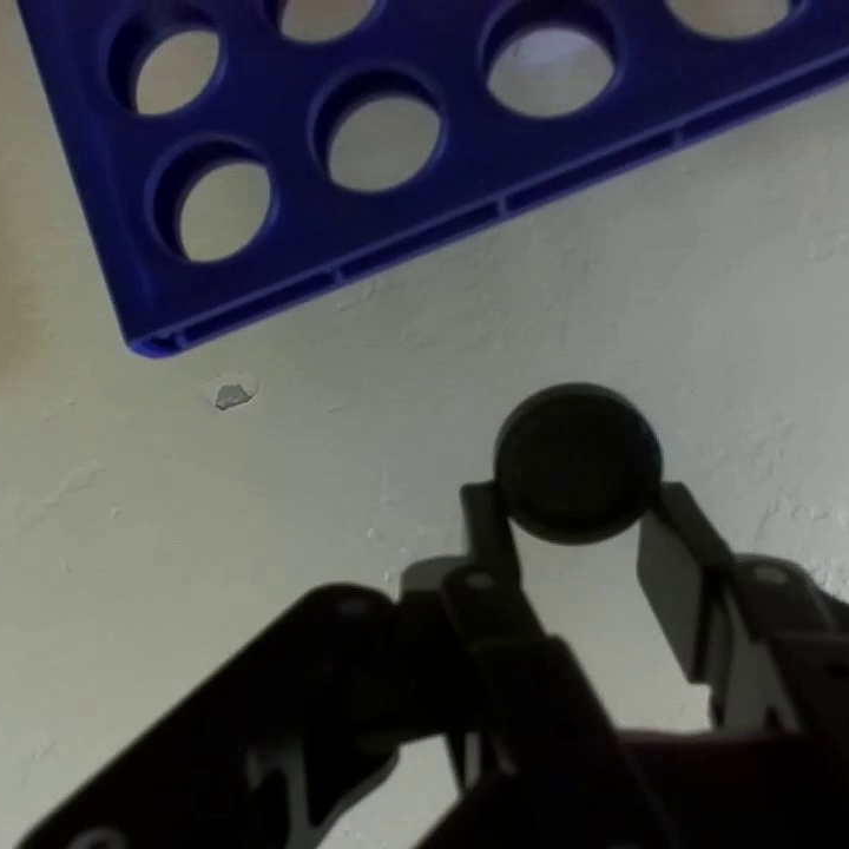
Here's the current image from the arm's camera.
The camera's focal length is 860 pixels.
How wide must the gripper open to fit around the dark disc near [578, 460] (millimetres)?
Looks like 32 mm.

